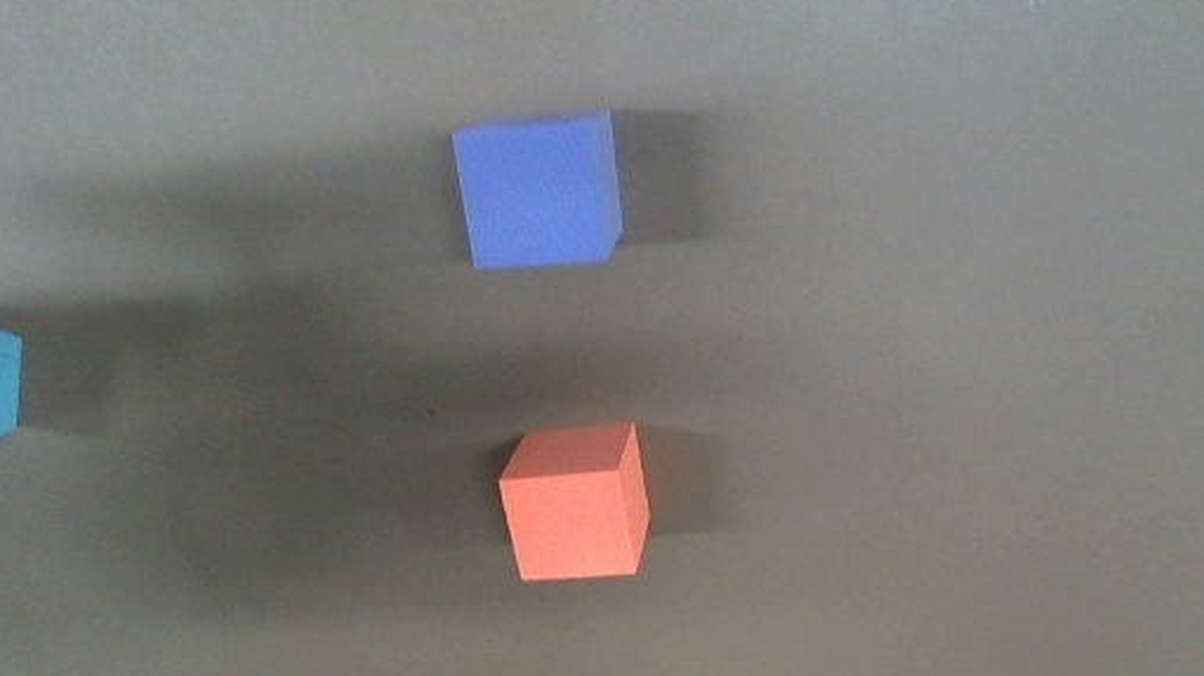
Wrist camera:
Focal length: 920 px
If the robot collected items in top-down order as shown in the photo, which of the blue block near (540, 194) or the orange block near (573, 481) would be collected earlier? Answer: The blue block
Suppose the image is a map with north at the bottom. Is the orange block near (573, 481) north of the blue block near (540, 194)? Answer: Yes
